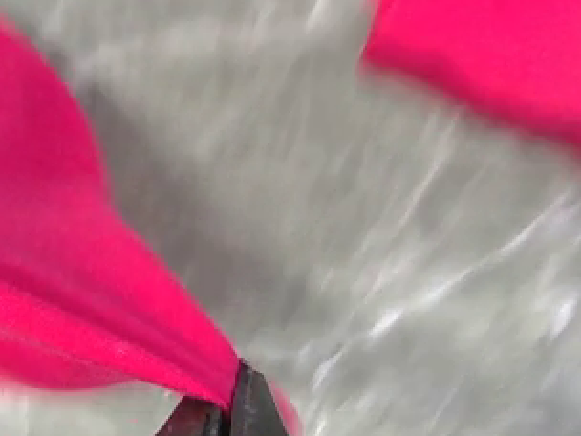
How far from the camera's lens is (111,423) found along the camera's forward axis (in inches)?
16.69

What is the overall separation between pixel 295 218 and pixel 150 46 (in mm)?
125

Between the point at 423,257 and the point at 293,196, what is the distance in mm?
83

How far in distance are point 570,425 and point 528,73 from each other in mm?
206

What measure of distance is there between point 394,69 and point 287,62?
0.059m

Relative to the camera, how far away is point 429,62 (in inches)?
16.33

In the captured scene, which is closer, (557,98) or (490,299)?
(557,98)

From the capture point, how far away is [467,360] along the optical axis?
439 mm

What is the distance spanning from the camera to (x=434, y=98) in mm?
437

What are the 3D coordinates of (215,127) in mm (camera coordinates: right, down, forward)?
(-43, -50, 428)

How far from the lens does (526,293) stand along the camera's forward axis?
441mm

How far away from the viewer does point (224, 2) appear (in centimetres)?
42.8

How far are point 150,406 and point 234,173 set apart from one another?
14.3 cm

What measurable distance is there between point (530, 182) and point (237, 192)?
0.168m

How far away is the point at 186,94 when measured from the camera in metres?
0.427

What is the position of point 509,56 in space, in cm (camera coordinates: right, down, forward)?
(11.4, -8.4, 40.8)

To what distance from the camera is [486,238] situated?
0.439 meters

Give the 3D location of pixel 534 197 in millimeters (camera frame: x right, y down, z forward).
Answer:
(140, -11, 441)

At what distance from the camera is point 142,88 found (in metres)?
0.425
